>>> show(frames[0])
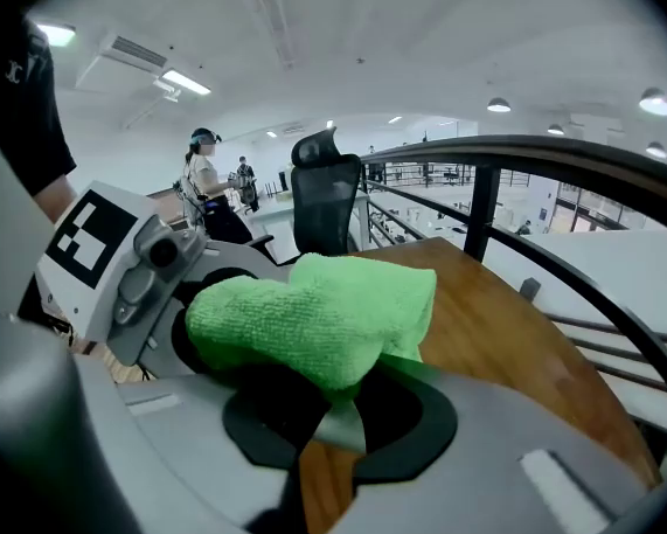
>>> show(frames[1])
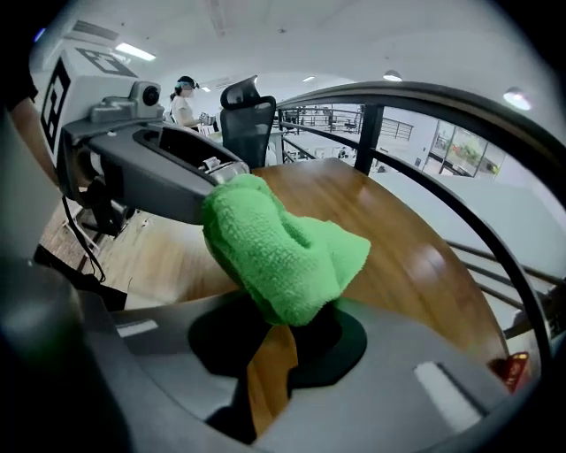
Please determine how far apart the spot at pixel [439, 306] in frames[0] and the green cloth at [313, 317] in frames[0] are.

0.276 meters

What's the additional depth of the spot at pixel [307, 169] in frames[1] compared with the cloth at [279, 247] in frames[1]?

0.336 meters

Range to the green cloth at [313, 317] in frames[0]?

0.071 meters

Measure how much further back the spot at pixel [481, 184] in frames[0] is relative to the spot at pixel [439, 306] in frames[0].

0.066 meters

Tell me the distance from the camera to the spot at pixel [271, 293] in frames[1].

0.065 meters

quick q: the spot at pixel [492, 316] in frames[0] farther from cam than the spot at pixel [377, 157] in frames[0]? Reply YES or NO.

NO

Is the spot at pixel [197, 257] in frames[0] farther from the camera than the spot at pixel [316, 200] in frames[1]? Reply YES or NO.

NO

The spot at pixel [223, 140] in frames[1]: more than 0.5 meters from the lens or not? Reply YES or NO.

YES

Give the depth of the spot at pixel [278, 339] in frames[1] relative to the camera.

0.115 meters

